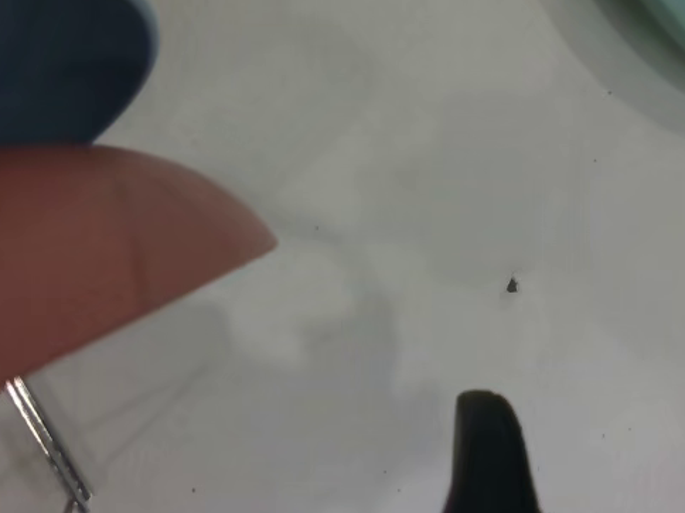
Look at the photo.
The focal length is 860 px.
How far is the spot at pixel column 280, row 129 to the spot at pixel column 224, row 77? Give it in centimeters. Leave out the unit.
2.3
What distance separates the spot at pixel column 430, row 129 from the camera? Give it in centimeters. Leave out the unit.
28.7
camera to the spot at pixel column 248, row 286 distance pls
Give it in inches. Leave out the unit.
10.5
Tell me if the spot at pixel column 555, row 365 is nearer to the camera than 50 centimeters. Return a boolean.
true
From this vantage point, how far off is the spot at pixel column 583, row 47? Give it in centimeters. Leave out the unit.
30.5
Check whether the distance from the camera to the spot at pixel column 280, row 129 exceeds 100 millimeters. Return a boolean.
true
